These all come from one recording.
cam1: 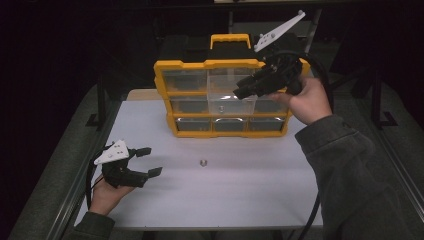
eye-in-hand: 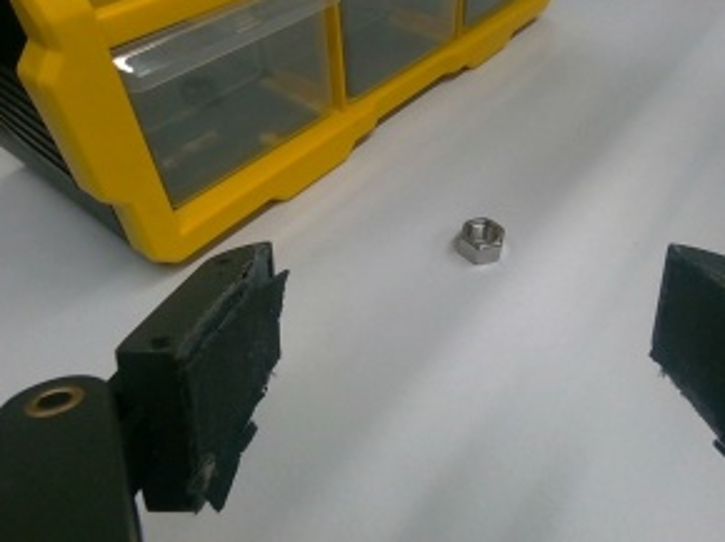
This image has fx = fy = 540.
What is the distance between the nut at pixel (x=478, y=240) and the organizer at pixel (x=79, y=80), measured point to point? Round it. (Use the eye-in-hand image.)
roughly 18 cm
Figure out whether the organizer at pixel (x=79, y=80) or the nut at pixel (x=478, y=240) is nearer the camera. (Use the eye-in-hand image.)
the organizer
